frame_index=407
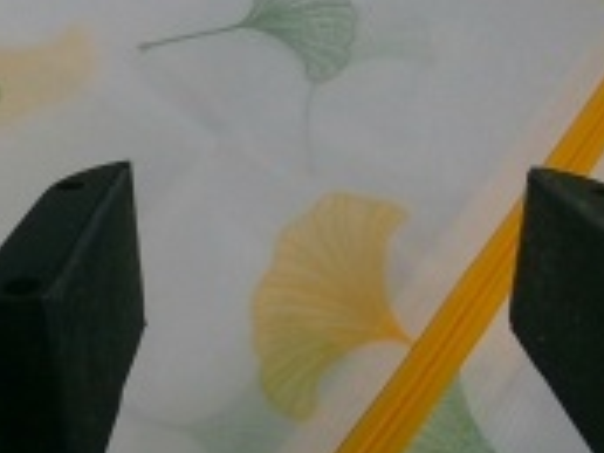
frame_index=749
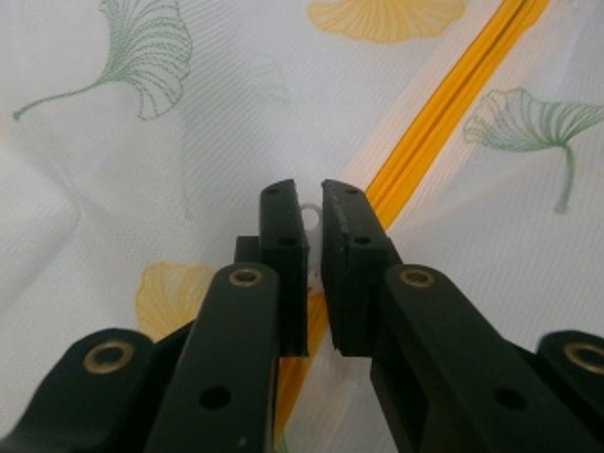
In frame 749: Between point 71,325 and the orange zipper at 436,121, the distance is 12 cm.
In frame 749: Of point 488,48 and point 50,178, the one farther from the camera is point 488,48.
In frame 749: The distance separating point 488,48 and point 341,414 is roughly 13 cm.
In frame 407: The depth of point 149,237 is 18 cm.
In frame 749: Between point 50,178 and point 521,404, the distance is 13 cm.
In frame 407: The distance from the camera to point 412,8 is 21 cm.
